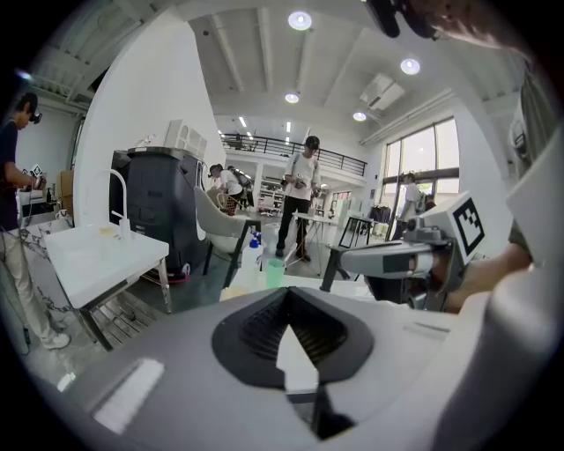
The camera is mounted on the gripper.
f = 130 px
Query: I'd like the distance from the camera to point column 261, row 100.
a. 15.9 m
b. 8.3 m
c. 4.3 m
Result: c
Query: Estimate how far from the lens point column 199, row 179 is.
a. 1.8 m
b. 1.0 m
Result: b
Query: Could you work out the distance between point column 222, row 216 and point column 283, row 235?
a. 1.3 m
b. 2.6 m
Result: a
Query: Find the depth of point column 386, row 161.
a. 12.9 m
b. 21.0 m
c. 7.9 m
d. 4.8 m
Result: d
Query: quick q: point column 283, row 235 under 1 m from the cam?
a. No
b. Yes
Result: a
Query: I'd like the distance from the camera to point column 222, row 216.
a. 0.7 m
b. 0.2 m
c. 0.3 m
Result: a
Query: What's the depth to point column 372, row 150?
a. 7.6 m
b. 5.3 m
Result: b
